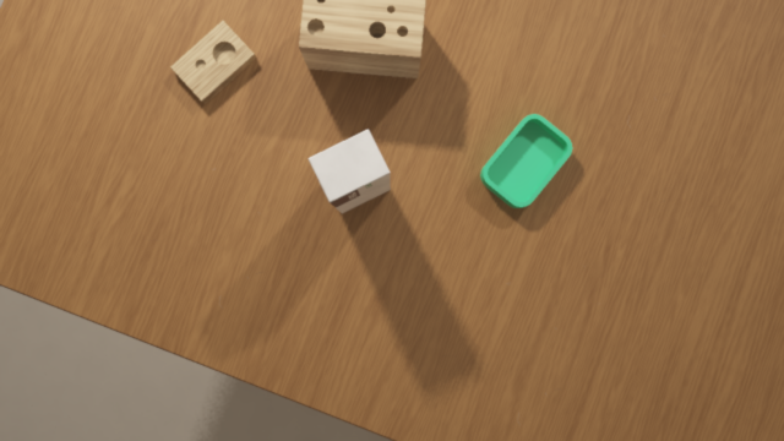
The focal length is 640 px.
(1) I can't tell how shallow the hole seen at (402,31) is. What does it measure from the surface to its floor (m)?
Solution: 0.01
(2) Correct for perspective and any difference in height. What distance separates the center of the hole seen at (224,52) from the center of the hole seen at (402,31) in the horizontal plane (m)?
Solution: 0.18
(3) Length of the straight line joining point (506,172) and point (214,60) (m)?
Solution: 0.32
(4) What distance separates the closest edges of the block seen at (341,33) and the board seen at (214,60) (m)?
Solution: 0.05
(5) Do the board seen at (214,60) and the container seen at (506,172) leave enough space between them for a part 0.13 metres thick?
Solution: yes
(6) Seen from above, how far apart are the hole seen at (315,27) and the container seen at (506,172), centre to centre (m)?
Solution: 0.24
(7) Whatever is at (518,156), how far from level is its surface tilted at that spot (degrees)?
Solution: 0
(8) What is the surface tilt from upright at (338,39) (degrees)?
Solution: 90
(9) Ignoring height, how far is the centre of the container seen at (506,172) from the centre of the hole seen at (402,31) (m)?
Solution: 0.17
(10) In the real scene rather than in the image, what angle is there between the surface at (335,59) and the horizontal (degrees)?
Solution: 90
